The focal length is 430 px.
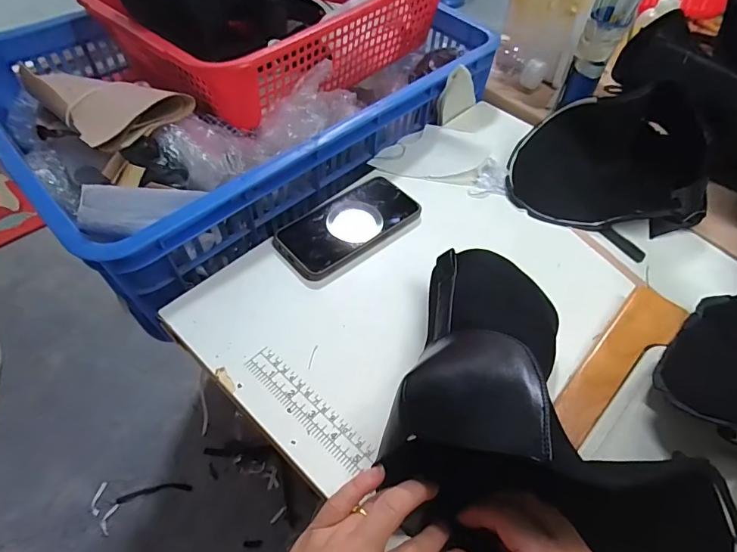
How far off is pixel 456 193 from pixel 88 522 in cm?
103.3

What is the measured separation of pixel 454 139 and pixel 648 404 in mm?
370

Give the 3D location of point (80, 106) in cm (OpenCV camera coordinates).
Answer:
(-30.3, -17.7, 47.0)

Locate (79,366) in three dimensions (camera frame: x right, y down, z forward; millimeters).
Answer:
(-744, 235, 1121)

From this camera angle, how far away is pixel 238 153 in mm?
481

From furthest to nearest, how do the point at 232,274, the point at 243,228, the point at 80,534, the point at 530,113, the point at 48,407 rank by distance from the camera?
the point at 48,407 > the point at 80,534 > the point at 530,113 > the point at 243,228 > the point at 232,274

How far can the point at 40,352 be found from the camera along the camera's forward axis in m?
1.14

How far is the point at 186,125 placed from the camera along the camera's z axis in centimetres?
46.2

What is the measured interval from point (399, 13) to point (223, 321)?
17.99 inches

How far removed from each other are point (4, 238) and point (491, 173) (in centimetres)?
155.3

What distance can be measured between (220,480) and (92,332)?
0.54m

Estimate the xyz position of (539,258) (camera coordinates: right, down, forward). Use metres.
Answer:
(0.185, -0.018, 0.466)

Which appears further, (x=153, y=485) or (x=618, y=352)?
(x=153, y=485)

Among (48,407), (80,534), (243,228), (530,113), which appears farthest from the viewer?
(48,407)

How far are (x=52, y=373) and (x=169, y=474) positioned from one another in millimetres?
426

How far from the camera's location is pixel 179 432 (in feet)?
3.43

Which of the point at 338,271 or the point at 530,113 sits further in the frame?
the point at 530,113

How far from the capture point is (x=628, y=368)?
1.210ft

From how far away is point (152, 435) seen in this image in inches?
40.89

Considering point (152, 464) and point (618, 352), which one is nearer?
point (618, 352)

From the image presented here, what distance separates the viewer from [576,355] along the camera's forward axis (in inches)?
15.41

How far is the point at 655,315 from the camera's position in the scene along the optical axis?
0.40 m

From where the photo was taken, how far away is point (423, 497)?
279 mm
